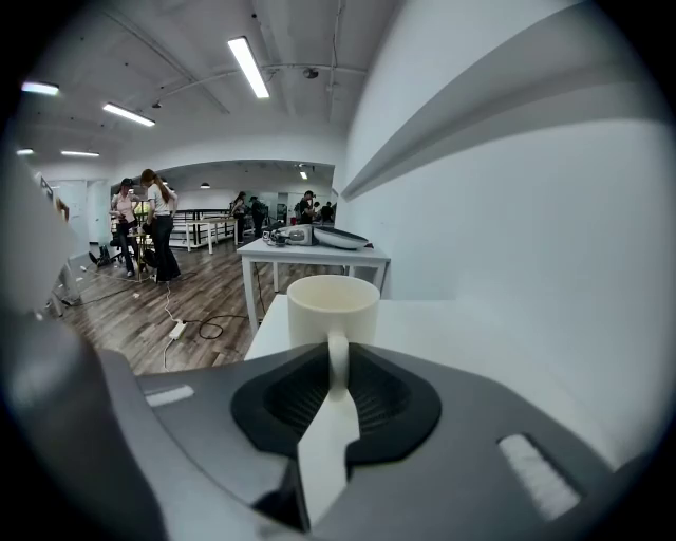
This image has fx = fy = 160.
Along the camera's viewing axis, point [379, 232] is 50.8 inches out.
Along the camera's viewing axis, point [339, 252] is 43.4 inches out.
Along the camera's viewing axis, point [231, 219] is 141.1 inches out.
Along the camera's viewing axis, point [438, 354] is 10.2 inches out.
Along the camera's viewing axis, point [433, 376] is 2.4 inches out.
